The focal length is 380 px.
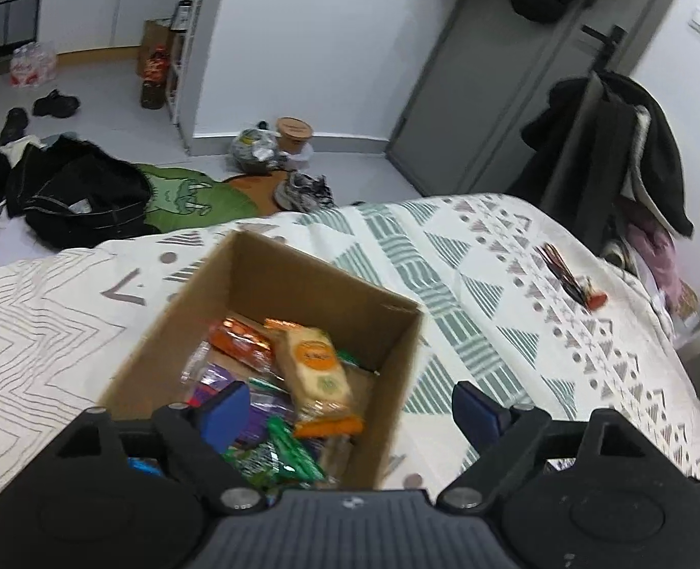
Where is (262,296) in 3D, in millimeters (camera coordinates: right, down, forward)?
(-69, 9, 292)

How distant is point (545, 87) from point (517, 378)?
1106 millimetres

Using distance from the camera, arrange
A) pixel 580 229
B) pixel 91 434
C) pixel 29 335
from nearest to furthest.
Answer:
pixel 91 434
pixel 29 335
pixel 580 229

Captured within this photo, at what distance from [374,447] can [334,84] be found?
1.379m

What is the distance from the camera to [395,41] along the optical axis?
1243 mm

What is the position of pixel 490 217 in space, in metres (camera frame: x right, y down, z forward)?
(0.233, -0.113, 0.596)

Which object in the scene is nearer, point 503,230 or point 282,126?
point 503,230

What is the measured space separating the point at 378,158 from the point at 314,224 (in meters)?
1.329

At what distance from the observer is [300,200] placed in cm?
109.0

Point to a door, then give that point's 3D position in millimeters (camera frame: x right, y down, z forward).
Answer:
(509, 74), at (568, -758, 1121)

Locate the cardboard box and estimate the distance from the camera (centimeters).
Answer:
[275, 288], 28.4 centimeters

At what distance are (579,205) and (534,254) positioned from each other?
258mm

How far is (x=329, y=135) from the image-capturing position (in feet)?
4.812

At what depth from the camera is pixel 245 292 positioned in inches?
11.55

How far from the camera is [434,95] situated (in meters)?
1.418

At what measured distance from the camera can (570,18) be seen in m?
0.855

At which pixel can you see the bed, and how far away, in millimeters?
(535, 324), 457 millimeters

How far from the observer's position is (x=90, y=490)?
5.1 centimetres

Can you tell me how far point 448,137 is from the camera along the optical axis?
1408 millimetres

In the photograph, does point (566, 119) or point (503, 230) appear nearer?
point (503, 230)

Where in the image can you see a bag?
(83, 196)
